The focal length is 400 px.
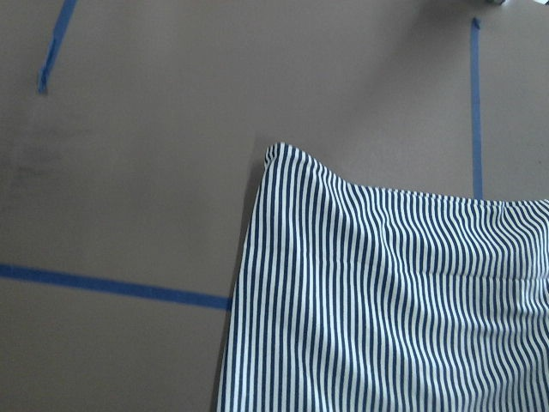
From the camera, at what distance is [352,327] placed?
0.315 m

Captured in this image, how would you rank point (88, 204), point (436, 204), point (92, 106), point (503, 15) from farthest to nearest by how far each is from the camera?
point (503, 15) → point (436, 204) → point (92, 106) → point (88, 204)

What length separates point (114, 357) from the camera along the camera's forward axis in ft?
0.912

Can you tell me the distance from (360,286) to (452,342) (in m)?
0.092

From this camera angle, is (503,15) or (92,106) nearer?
(92,106)

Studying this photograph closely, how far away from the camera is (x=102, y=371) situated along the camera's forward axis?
27.4 centimetres

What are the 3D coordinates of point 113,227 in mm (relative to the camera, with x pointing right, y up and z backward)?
(-122, -15, -301)

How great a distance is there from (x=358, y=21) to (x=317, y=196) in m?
0.199

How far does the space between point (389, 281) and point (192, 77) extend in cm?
24.2

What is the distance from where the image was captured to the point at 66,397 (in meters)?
0.266

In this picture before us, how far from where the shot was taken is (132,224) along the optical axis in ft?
0.998

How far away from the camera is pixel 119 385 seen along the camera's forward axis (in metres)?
0.274

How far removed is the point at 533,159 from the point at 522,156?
0.044 ft

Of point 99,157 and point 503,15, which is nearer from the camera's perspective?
point 99,157

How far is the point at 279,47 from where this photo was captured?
0.375m

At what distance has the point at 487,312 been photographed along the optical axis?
0.343 meters

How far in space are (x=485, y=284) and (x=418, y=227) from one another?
77 mm

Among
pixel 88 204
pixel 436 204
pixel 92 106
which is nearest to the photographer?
pixel 88 204

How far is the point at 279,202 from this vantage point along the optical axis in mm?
328

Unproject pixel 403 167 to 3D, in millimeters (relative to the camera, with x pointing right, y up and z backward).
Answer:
(118, 37, -367)

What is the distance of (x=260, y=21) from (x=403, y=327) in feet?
0.998

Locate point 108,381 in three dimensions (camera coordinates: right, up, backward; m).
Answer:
(-0.114, -0.119, -0.273)
